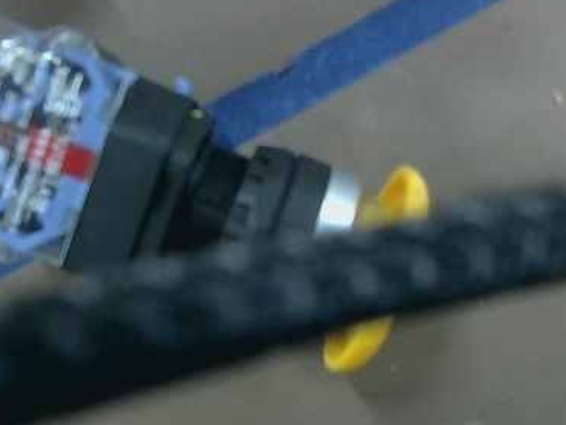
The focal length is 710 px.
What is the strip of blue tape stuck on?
The brown surface.
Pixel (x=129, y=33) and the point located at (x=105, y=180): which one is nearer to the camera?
the point located at (x=105, y=180)
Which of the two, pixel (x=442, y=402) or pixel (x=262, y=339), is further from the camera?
pixel (x=442, y=402)
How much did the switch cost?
I can't tell from the photo.
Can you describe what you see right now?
A blurry black textured bar crosses in front of a black switch-like device with a yellow end and a clear-and-blue back, lying on a brown surface with blue tape.
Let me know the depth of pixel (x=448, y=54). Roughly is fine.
roughly 14 cm
